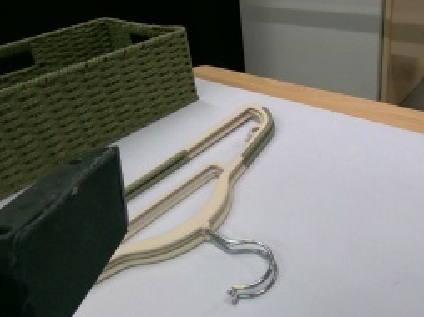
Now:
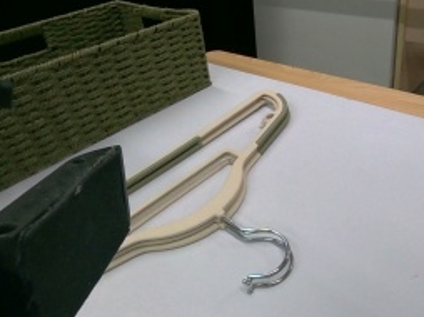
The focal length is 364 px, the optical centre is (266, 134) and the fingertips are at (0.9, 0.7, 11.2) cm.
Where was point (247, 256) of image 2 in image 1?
[232, 267]
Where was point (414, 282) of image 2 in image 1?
[397, 289]
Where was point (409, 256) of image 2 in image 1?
[392, 263]
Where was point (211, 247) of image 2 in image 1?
[196, 259]
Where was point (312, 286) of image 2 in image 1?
[297, 295]
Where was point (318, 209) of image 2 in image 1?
[302, 220]
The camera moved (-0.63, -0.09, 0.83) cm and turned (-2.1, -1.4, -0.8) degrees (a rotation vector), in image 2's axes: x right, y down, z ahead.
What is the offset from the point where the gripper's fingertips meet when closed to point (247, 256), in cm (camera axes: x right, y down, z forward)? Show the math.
Match in image 1: (232, 267)
Lens distortion: small
With the camera's turn undone = (232, 267) rotated by (2.1, 1.4, 0.8) degrees = (240, 251)
Shift in x = 240 - 247 = -7 px, too small to triangulate
Depth by eye ≈ 30.2 cm
Right of the camera = (x - centre x) * depth / focal length = (247 - 266) * 30.2 / 364 = -1.6 cm
Down from the camera = (y - centre y) * depth / focal length = (256 - 134) * 30.2 / 364 = 10.1 cm
Offset = (right, down, depth) - fingertips = (-1.6, 10.1, 30.2) - (0.9, 0.7, 11.2) = (-2.5, 9.4, 19.0) cm
Is that point where the fingertips would close? no
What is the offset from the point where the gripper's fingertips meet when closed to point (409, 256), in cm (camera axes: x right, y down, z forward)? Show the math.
Match in image 1: (392, 263)
Lens distortion: small, but the point shifts too little to triangulate reliably
Depth by eye ≈ 28.4 cm
Right of the camera = (x - centre x) * depth / focal length = (409 - 266) * 28.4 / 364 = 11.2 cm
Down from the camera = (y - centre y) * depth / focal length = (256 - 134) * 28.4 / 364 = 9.5 cm
Offset = (right, down, depth) - fingertips = (11.2, 9.5, 28.4) - (0.9, 0.7, 11.2) = (10.3, 8.8, 17.2) cm
Is that point where the fingertips would close? no
